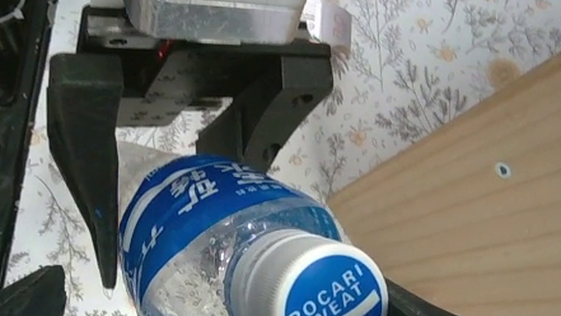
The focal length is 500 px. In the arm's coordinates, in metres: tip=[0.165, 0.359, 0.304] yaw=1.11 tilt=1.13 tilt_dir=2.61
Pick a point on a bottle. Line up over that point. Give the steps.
Bottle: at (247, 280)
Where the gripper would land: (204, 277)
Offset right in the picture ≈ 0.006 m
Offset up in the picture ≈ -0.005 m
Picture right, in the arm's axes = (cos(yaw), sin(yaw)) = (cos(1.11), sin(1.11)) = (0.445, 0.896)
Picture up, in the arm's axes = (-sin(yaw), cos(yaw)) = (-0.896, 0.445)
Move = offset right × picture right + offset up × picture up = 0.006 × (0.445, 0.896) + (-0.005) × (-0.896, 0.445) = (0.007, 0.003) m
Goal = tip + move = (0.165, 0.359) + (0.007, 0.003) = (0.172, 0.362) m
Length of the move = √(0.007² + 0.003²) = 0.008 m
Lined up before moving (within 0.02 m)? 0.008 < 0.02, so yes
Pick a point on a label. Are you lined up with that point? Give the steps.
Label: at (337, 300)
Where the gripper would land: (204, 277)
Offset right in the picture ≈ 0.023 m
Offset up in the picture ≈ -0.010 m
Picture right, in the arm's axes = (cos(yaw), sin(yaw)) = (cos(1.11), sin(1.11)) = (0.445, 0.896)
Picture up, in the arm's axes = (-sin(yaw), cos(yaw)) = (-0.896, 0.445)
Move = offset right × picture right + offset up × picture up = 0.023 × (0.445, 0.896) + (-0.010) × (-0.896, 0.445) = (0.019, 0.016) m
Goal = tip + move = (0.165, 0.359) + (0.019, 0.016) = (0.184, 0.375) m
Length of the move = √(0.019² + 0.016²) = 0.025 m
Lined up (within 0.02 m)? 0.025 ≥ 0.02, so no
